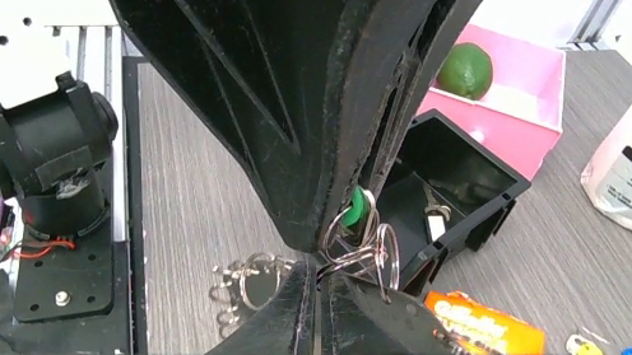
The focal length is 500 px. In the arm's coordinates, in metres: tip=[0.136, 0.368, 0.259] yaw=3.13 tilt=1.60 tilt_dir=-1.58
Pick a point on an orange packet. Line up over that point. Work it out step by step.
Orange packet: pixel (487, 332)
Going straight down, the gripper lands at: (317, 278)
Error right in the image ~ 0.159 m
Error up in the image ~ 0.110 m (as if seen from straight overhead; perspective puts the point's pixel below the landing spot)
Image right, in the arm's axes = (cos(yaw), sin(yaw)) = (cos(3.13), sin(3.13)) = (-1.000, 0.012)
Image up, in the arm's axes = (-sin(yaw), cos(yaw)) = (-0.012, -1.000)
Move = error right * image right + error up * image up = 0.159 * (-1.000, 0.012) + 0.110 * (-0.012, -1.000) = (-0.160, -0.108) m
Target = tip + move = (0.136, 0.368) + (-0.160, -0.108) = (-0.024, 0.260) m
Length of the move = sqrt((-0.160)**2 + (-0.108)**2) = 0.193 m
Lined up before the move (within 0.02 m)? 0.193 >= 0.02, so no
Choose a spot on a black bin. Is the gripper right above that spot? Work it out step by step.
Black bin: pixel (442, 162)
Going straight down, the gripper lands at: (317, 278)
Error right in the image ~ 0.141 m
Error up in the image ~ 0.284 m
Image right, in the arm's axes = (cos(yaw), sin(yaw)) = (cos(3.13), sin(3.13)) = (-1.000, 0.012)
Image up, in the arm's axes = (-sin(yaw), cos(yaw)) = (-0.012, -1.000)
Move = error right * image right + error up * image up = 0.141 * (-1.000, 0.012) + 0.284 * (-0.012, -1.000) = (-0.144, -0.282) m
Target = tip + move = (0.136, 0.368) + (-0.144, -0.282) = (-0.008, 0.086) m
Length of the move = sqrt((-0.144)**2 + (-0.282)**2) = 0.317 m
Lined up (within 0.02 m)? 0.317 >= 0.02, so no
